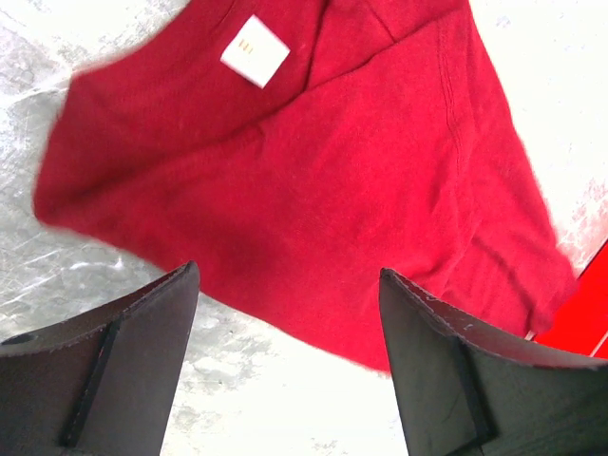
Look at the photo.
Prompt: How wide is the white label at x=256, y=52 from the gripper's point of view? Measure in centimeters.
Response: 2.7 cm.

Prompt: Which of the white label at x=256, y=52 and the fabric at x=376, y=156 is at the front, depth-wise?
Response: The white label.

